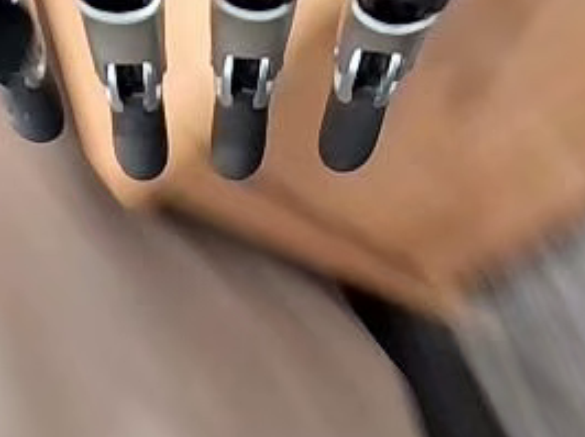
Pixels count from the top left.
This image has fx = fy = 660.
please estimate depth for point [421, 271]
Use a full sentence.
From the viewpoint of this photo, point [421, 271] is 51.4 centimetres away.

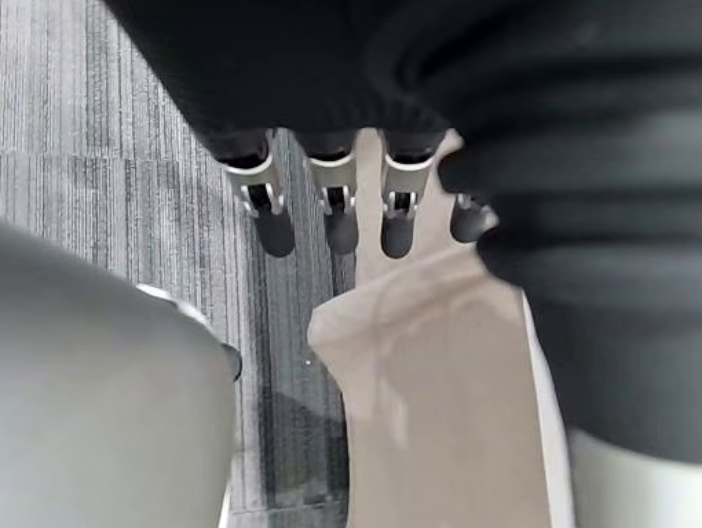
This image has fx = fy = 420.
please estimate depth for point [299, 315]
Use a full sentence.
From the viewpoint of this photo, point [299, 315] is 58.2 centimetres away.

